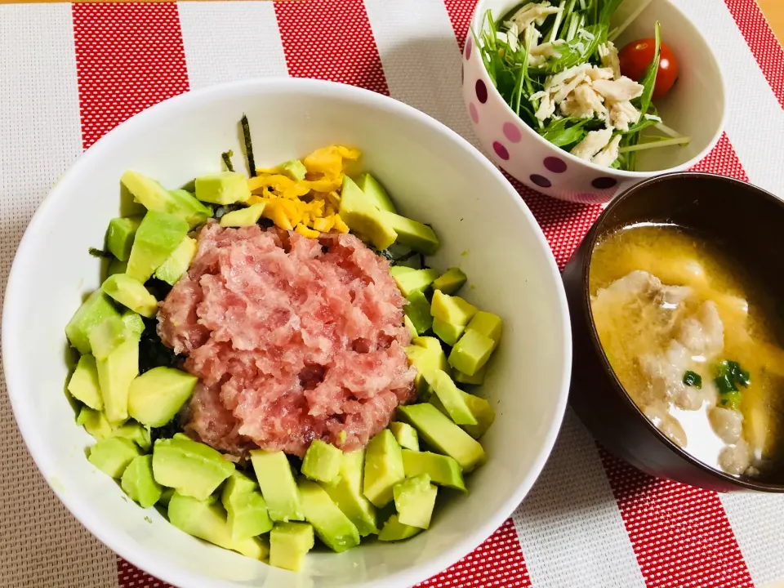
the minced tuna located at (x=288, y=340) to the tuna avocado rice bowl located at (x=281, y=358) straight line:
0.7cm
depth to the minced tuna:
30.8cm
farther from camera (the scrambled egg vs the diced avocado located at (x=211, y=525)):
the scrambled egg
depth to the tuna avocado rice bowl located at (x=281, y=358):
30.7cm
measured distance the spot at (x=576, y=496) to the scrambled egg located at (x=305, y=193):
14.7cm
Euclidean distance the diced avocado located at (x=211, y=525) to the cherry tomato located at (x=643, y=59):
25.5cm
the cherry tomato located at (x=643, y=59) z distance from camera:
39.6cm
